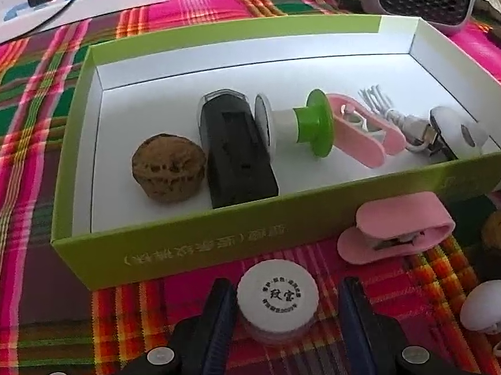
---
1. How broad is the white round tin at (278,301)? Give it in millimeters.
27
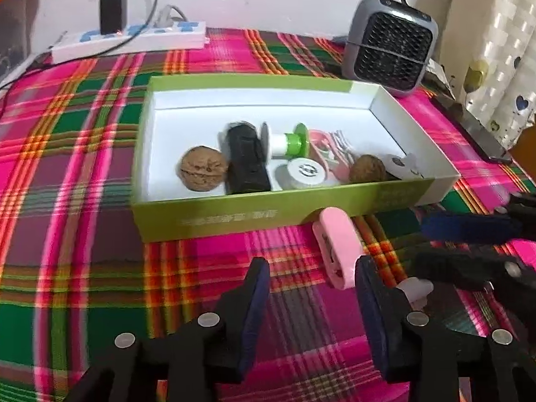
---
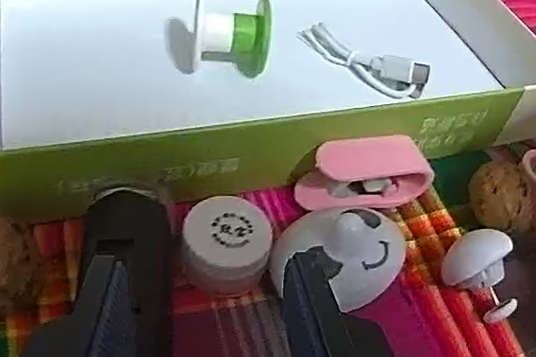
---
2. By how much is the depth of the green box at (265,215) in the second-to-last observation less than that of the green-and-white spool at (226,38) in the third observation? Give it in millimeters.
75
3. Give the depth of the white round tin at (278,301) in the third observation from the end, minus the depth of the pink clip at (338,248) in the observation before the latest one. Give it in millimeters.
-47
